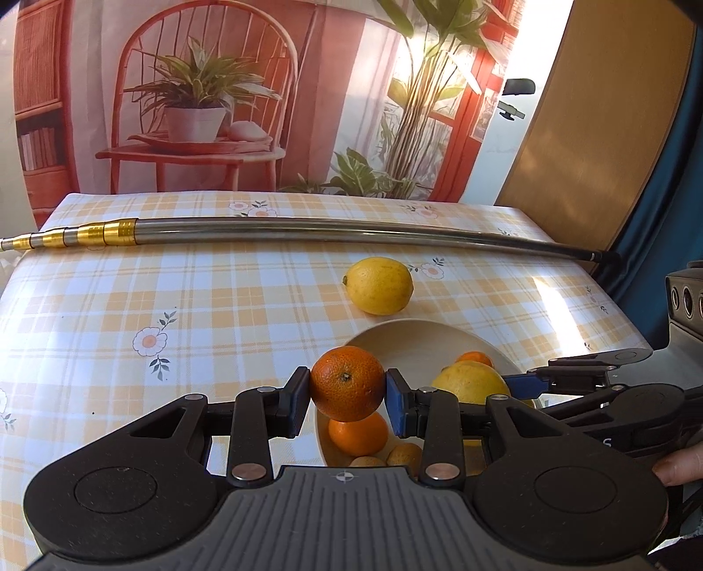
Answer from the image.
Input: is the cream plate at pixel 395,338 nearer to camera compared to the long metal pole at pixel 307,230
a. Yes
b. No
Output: a
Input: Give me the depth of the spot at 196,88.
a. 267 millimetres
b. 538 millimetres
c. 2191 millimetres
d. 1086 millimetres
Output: b
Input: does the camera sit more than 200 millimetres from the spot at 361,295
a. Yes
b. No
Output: a
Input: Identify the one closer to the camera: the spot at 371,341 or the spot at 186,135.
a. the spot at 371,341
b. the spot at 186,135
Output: a
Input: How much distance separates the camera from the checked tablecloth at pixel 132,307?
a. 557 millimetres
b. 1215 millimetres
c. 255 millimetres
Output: c
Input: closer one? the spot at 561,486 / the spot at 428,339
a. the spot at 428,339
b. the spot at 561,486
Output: b
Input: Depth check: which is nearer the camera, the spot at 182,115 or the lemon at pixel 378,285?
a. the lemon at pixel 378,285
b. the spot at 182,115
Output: a
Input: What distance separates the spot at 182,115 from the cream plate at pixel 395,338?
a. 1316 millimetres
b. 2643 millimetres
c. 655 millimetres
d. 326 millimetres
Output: c
